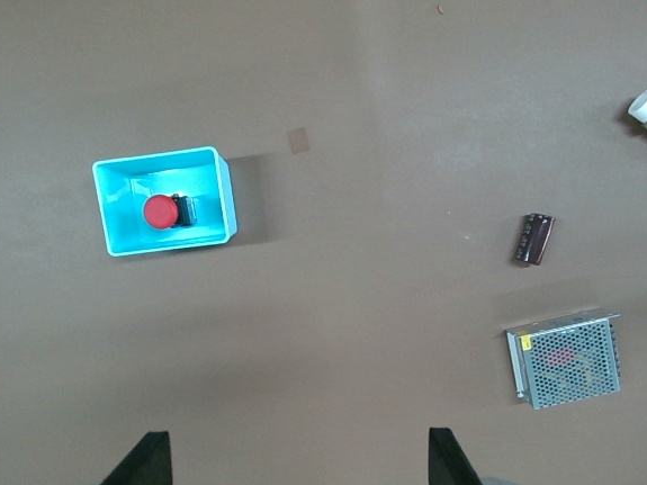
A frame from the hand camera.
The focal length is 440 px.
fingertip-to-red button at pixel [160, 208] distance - 391 mm
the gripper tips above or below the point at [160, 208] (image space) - below
